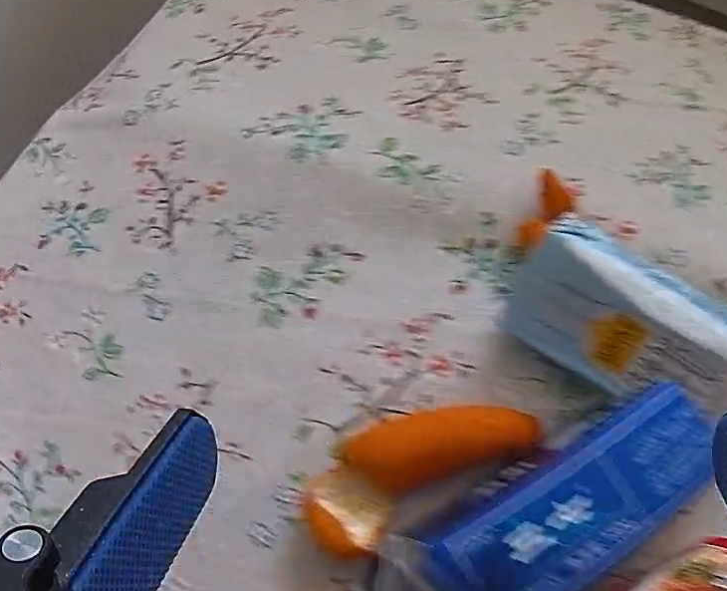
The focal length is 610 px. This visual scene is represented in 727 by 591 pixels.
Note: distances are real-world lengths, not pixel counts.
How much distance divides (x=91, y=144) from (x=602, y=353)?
0.893ft

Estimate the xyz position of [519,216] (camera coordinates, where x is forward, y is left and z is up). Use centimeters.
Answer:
(28.4, -7.4, 3.7)

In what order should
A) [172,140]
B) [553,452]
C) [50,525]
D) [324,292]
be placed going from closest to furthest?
[553,452], [50,525], [324,292], [172,140]

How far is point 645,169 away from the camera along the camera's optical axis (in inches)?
11.89

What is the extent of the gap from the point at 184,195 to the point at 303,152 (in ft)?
0.20

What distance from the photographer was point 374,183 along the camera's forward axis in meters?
0.29

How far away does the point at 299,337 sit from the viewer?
0.26 m

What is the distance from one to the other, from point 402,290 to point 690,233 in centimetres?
15.6

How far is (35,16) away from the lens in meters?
0.41

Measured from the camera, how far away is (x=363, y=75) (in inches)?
12.62

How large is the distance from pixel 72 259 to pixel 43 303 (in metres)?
0.03

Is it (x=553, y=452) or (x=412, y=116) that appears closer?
(x=553, y=452)

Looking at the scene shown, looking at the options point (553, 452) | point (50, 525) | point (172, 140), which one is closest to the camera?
point (553, 452)

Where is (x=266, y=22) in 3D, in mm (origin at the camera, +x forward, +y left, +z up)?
(344, 63, 162)

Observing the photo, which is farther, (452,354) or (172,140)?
(172,140)

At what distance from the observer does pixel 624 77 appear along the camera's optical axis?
0.33 metres

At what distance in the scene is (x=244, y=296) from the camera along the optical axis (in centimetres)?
26.7

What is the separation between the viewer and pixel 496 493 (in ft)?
0.60

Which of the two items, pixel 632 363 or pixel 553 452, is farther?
pixel 632 363

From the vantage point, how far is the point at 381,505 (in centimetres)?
22.0

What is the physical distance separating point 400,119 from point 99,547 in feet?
0.88

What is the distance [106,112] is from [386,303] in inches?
7.45

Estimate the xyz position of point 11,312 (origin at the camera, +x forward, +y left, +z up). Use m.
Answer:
(0.255, 0.167, -0.011)
